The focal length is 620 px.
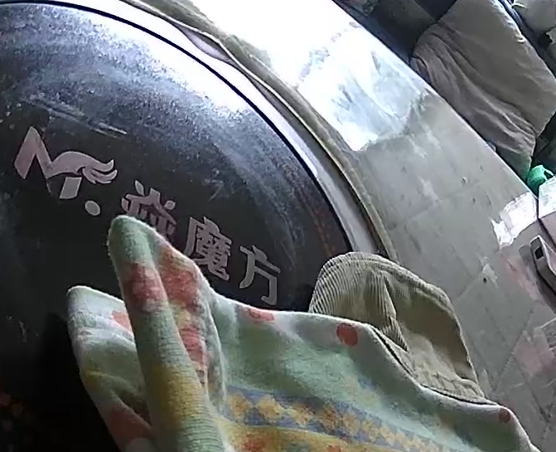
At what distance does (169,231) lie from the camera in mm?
221

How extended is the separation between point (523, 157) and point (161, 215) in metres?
2.06

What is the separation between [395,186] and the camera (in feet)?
1.24

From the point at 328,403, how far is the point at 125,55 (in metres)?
0.17

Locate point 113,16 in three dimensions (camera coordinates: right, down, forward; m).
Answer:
(-0.075, -0.101, 0.274)

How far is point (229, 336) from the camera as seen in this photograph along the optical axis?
17.0 cm

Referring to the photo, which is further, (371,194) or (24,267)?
(371,194)

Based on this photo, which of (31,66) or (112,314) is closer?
(112,314)

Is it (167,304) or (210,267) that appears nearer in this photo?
(167,304)

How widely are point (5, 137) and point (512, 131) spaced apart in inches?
82.28

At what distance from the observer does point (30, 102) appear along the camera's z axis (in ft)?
0.68

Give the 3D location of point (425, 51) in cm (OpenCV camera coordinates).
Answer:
(49.4, -59.5, 198.6)

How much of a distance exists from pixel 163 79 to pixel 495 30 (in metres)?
1.99

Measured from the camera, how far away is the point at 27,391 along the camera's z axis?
0.493 ft

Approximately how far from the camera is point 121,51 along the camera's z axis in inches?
10.29

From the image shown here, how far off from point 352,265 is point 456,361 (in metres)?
0.07

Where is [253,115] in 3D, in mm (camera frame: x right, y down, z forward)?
(-12, -56, 308)

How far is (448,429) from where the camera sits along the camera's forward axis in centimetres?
21.6

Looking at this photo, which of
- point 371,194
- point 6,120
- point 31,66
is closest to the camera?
point 6,120

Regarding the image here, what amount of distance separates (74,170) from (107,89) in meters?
0.05

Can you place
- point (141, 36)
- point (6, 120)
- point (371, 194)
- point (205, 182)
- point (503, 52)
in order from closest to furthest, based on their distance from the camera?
point (6, 120) < point (205, 182) < point (141, 36) < point (371, 194) < point (503, 52)

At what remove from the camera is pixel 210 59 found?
310 millimetres

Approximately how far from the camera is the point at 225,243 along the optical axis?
0.24 metres
